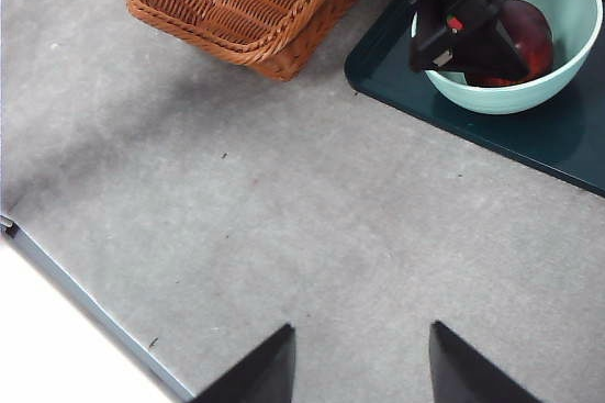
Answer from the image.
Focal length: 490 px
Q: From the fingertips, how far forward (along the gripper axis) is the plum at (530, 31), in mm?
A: 232mm or so.
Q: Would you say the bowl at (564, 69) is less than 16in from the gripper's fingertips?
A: yes
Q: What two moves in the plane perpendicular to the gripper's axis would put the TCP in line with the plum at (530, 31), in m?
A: It's 0.107m to the right and 0.070m up in the gripper's frame.
